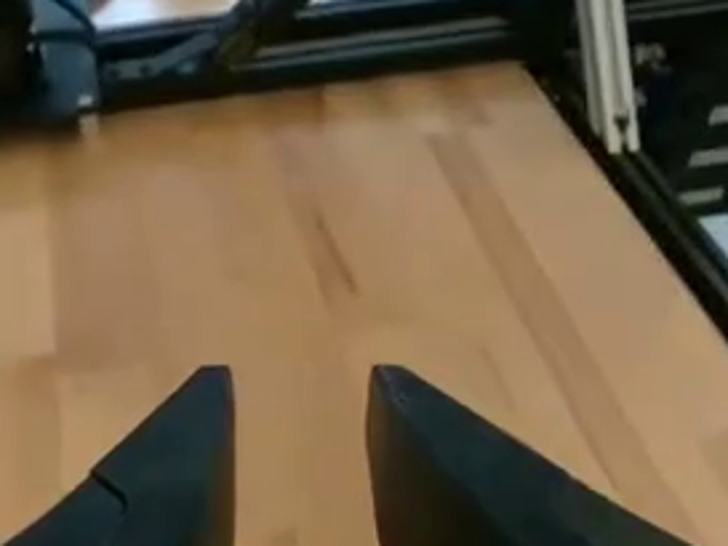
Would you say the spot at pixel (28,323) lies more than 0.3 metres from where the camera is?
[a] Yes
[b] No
a
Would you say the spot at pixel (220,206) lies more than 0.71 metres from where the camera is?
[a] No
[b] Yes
a
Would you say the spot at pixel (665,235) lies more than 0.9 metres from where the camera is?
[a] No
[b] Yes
a
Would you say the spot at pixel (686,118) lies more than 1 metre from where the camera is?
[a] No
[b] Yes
a
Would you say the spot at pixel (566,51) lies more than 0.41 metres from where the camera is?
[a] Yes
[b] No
a
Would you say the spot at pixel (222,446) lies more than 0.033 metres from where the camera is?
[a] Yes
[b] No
a
